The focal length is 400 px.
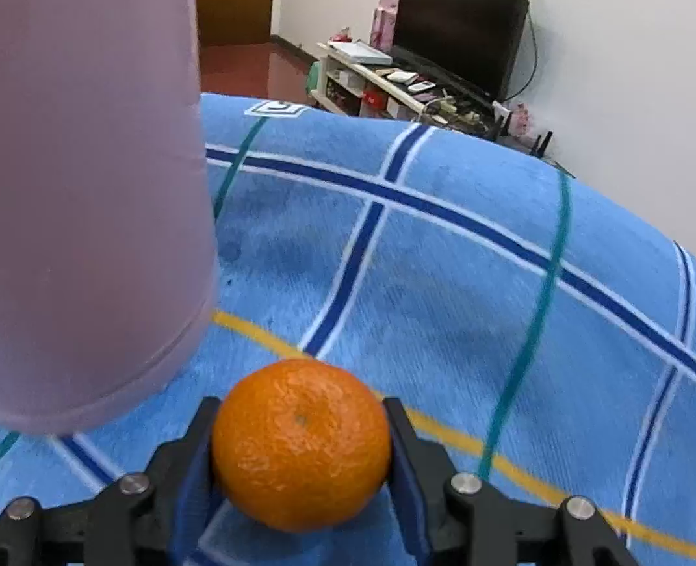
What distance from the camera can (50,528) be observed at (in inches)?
2.05

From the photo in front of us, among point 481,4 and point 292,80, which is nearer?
point 481,4

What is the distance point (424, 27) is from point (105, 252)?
1.907m

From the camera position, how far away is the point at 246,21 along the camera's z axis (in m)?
3.314

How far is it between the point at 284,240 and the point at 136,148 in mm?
87

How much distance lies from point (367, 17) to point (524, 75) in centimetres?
132.6

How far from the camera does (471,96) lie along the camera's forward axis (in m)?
1.376

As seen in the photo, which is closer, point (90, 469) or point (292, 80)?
point (90, 469)

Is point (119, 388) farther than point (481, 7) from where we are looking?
No

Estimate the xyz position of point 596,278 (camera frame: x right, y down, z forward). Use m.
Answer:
(0.099, -0.003, 0.136)

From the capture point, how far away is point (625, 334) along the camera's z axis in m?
0.130

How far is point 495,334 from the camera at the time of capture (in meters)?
0.135

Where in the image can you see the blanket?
(540, 318)

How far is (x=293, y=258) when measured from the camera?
0.159 metres

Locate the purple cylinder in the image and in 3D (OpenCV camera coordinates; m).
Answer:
(7,143), at (-0.060, -0.027, 0.049)

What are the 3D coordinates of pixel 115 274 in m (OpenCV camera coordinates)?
(-0.057, -0.003, 0.086)

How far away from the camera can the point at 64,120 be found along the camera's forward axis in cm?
5.7

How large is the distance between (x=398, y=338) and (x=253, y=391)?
0.064 meters

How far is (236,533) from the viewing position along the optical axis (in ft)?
0.305
